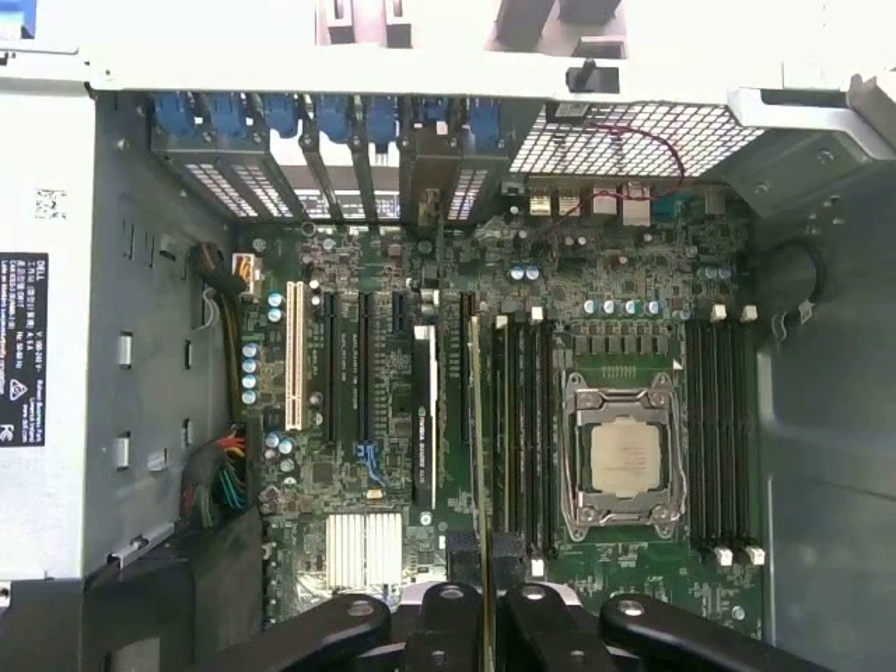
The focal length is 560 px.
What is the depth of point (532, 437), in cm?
33.7
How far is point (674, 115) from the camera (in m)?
0.24
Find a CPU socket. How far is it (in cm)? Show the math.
Position in the image: (620, 451)
Edge pixels: (623, 389), (623, 524)
Span in pixels = 524 - 389 = 135 px
True span ≈ 8.2 cm
Depth = focal length * true span / span in pixels = 560 * 8.2 / 135 = 34.0 cm
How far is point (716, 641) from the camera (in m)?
0.10
